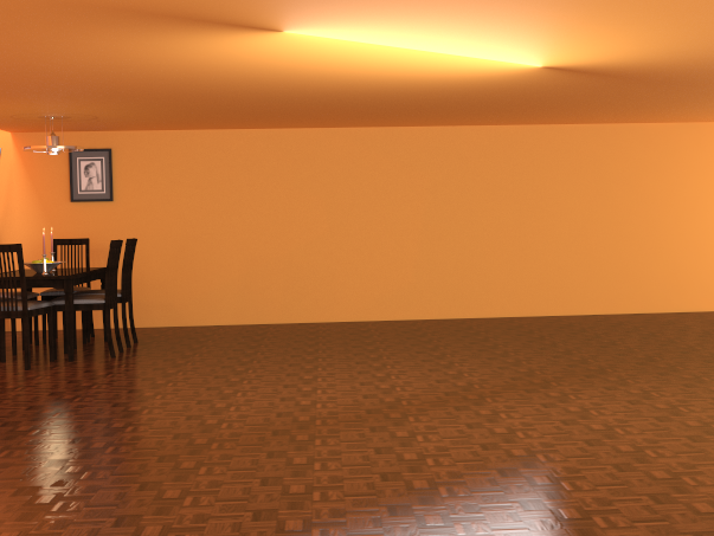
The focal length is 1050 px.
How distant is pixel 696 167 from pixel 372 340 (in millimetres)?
3605

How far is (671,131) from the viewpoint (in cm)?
933

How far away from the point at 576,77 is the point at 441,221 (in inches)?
131

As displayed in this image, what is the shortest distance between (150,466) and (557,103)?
462cm

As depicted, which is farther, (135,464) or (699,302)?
(699,302)

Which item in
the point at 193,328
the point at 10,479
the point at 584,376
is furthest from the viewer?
the point at 193,328

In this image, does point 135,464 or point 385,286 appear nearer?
point 135,464

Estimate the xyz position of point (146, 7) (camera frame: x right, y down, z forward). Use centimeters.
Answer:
(-78, -97, 393)

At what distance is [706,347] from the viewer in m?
6.96

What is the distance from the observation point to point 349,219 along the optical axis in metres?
9.28

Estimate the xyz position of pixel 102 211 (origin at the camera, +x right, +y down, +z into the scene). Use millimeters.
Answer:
(-2204, -494, 9204)

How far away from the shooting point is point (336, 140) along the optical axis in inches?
364

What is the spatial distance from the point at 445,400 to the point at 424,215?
424cm

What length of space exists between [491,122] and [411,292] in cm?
166

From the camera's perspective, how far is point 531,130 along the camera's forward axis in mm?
9292

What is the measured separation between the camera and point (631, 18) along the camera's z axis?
4.27m

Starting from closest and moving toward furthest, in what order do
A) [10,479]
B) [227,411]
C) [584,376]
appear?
[10,479] → [227,411] → [584,376]

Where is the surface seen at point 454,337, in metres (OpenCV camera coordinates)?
(0.73, 0.53, 7.88)

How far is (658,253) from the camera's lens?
9377 millimetres

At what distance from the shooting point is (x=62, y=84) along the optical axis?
6064 millimetres

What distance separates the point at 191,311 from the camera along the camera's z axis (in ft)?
30.4

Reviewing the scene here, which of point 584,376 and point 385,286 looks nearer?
point 584,376

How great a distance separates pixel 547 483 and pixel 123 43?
267 centimetres
